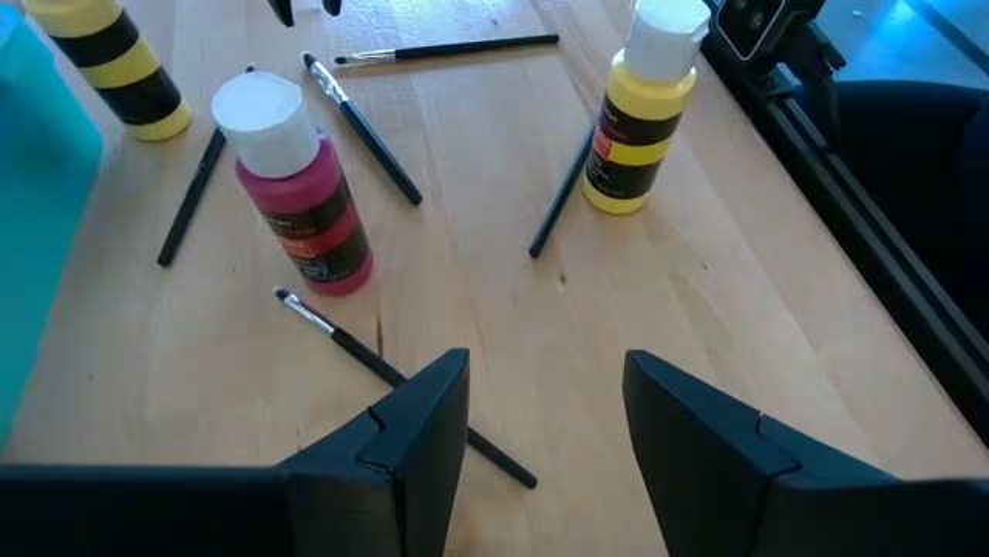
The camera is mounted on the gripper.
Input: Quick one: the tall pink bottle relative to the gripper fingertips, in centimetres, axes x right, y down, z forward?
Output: (-7.8, -5.5, 5.3)
